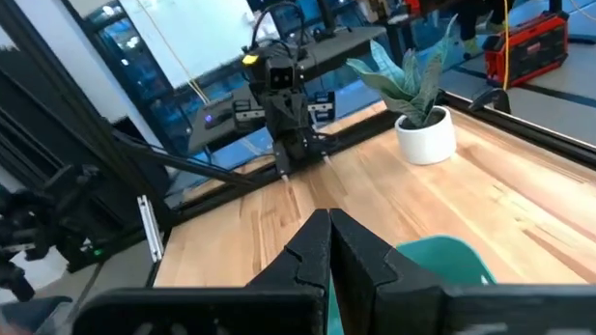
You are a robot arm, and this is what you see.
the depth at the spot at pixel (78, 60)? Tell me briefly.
2.9 m from the camera.
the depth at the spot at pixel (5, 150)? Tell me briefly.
2.2 m from the camera.
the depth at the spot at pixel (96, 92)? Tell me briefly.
3.0 m from the camera.
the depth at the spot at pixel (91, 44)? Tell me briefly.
3.0 m from the camera.
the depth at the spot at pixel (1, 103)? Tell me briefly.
2.1 m from the camera.
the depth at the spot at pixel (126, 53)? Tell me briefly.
3.1 m from the camera.
